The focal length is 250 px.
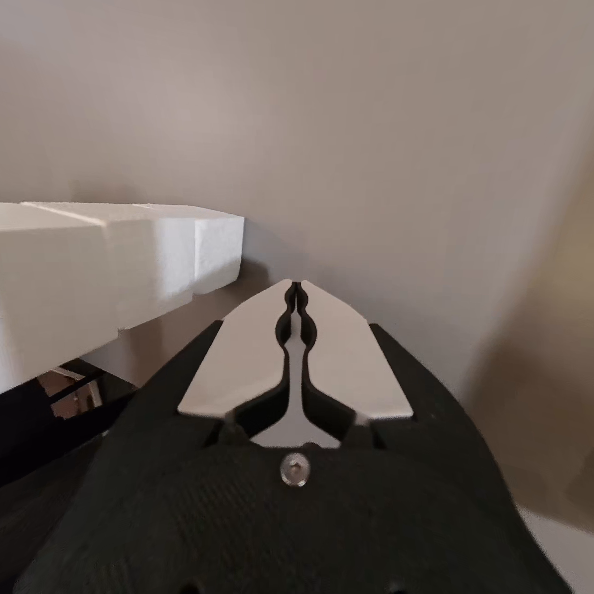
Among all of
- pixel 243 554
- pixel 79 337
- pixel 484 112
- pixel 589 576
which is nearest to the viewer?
pixel 243 554

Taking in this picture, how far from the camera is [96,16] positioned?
17.1 centimetres

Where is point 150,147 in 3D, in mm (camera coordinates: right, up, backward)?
(-111, 113, -189)

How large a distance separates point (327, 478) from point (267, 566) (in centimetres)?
1.6

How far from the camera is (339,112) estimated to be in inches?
5.56

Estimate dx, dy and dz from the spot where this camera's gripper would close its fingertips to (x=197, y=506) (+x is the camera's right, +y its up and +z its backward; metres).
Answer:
(-0.018, -0.045, 0.101)

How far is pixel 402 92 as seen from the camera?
0.424ft

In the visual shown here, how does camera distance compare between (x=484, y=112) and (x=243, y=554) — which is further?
(x=484, y=112)

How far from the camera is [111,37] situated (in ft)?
0.565

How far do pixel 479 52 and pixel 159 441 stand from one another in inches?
7.72

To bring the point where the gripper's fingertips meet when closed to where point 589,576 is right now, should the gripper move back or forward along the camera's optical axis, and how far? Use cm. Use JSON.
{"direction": "forward", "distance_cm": 2.8}

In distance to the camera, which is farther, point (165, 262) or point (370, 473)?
point (165, 262)

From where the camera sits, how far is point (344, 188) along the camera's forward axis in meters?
0.152

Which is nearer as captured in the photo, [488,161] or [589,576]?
[488,161]

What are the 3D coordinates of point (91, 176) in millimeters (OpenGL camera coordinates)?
(-178, 105, -217)

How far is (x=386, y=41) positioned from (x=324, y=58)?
32 mm

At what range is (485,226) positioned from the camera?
0.134 m

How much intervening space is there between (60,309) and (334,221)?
140mm

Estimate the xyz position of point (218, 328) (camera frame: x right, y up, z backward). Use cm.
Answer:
(-2.9, -1.2, -9.3)

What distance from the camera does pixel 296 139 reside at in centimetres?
15.3

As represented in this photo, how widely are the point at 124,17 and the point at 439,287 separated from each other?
0.270m

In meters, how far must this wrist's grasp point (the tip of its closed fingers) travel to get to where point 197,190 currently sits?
0.112

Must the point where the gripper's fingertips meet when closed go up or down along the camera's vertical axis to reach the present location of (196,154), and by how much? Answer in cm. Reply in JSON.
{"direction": "up", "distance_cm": 9.4}

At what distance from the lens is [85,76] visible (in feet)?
0.618

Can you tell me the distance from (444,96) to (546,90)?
0.041 metres

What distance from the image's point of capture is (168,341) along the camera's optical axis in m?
0.249

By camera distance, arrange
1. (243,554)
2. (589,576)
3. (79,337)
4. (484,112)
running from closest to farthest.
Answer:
(243,554), (79,337), (484,112), (589,576)
